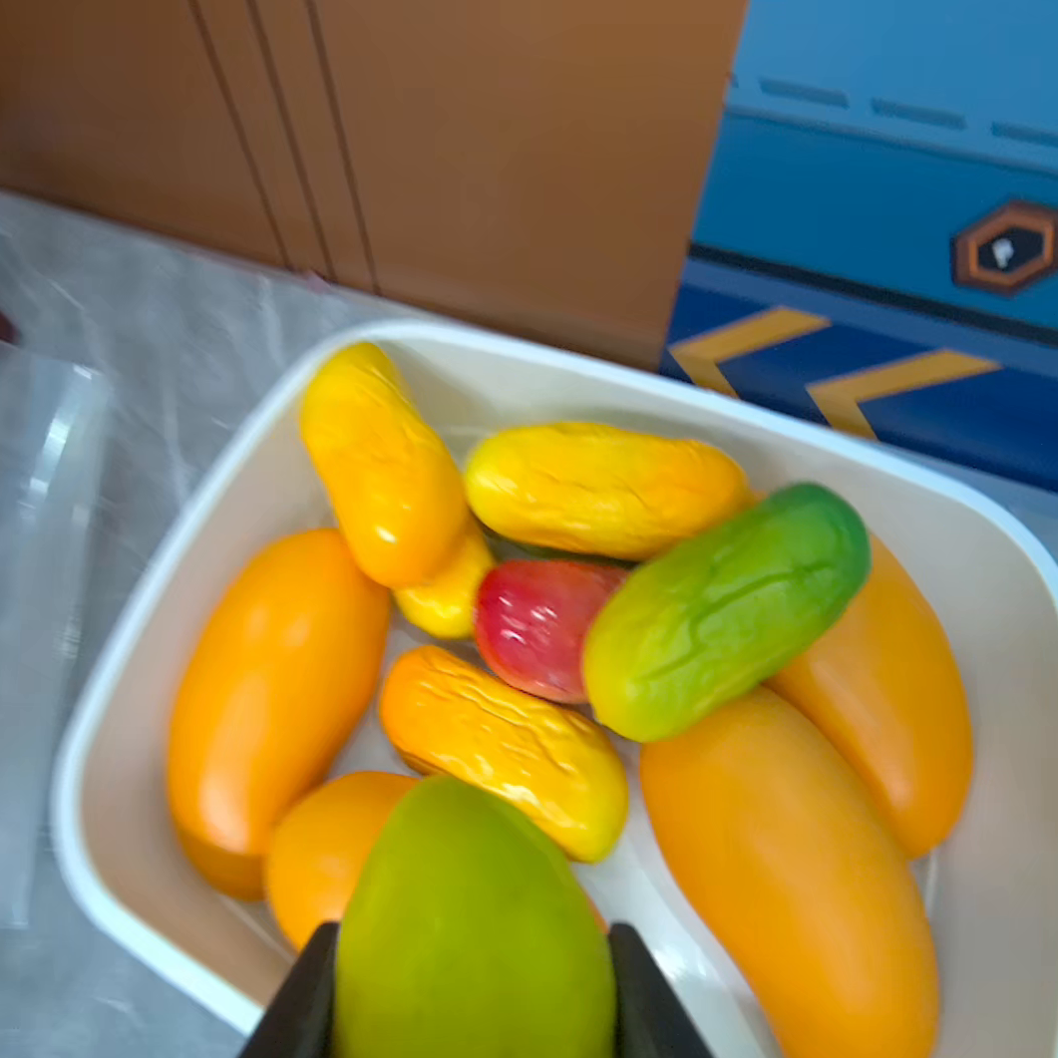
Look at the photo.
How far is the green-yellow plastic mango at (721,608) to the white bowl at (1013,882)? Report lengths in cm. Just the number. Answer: 15.0
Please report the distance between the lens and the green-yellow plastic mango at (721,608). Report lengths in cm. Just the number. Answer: 23.8
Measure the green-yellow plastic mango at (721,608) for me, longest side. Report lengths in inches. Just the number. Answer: 4.6
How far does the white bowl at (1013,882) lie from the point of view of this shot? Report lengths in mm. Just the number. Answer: 250
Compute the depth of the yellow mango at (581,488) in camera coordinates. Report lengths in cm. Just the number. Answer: 27.2
